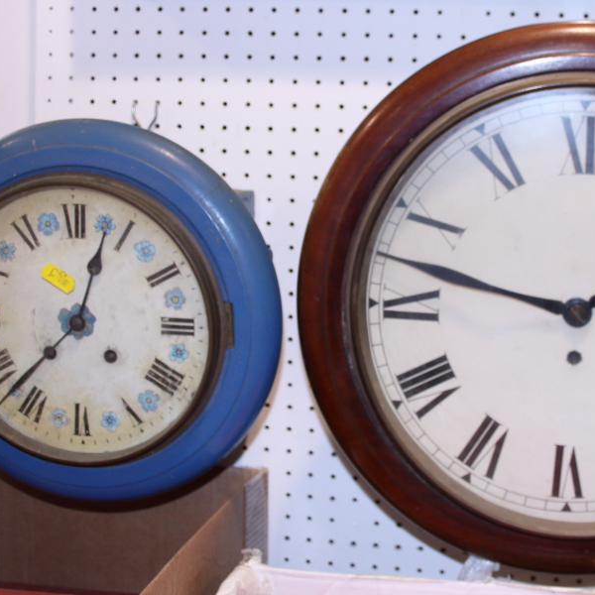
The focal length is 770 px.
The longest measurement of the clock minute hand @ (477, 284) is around 12.9 cm.
